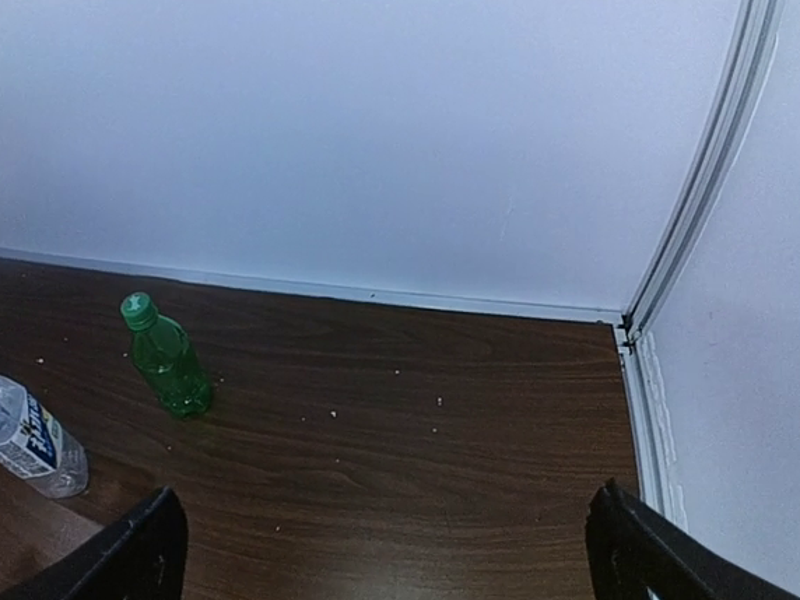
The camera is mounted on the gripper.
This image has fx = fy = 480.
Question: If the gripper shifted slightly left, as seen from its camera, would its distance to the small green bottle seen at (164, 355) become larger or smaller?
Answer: Smaller

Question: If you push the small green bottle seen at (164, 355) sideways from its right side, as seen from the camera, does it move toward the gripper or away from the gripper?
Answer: Away from the gripper

